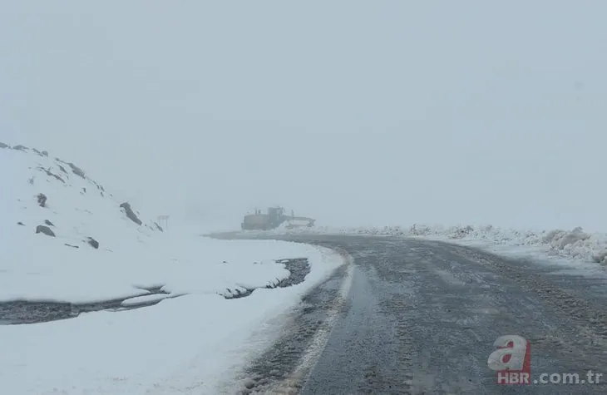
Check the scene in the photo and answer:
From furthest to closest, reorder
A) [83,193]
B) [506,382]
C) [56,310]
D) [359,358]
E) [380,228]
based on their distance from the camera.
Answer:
[380,228], [83,193], [56,310], [359,358], [506,382]

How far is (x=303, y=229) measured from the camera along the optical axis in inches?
1768

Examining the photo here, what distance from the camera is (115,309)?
829 cm

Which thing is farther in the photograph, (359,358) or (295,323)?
(295,323)

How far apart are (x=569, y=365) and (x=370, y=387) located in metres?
2.04

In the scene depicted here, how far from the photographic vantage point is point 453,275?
34.1 feet

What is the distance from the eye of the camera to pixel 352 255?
16922 millimetres

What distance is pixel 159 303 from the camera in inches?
328

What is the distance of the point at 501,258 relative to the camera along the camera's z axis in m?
13.4

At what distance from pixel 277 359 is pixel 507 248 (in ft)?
44.8

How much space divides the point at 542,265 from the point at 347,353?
27.9 ft

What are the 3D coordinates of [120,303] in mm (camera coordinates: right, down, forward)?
(-3607, 2094, 8859)

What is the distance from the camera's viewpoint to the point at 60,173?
65.5 feet

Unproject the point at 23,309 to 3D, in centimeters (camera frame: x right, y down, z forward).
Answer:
(-510, 204, 820)

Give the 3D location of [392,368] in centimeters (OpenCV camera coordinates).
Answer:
(89, 172, 452)

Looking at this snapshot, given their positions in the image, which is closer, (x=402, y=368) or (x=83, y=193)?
(x=402, y=368)

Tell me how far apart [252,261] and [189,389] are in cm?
1185

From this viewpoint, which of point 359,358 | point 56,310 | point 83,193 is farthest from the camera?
point 83,193

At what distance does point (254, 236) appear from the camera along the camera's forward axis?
37.9 m

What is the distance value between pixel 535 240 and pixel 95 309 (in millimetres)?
15461

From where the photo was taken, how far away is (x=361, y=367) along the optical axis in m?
4.60

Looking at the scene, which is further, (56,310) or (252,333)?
(56,310)

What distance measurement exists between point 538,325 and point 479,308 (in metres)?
1.13
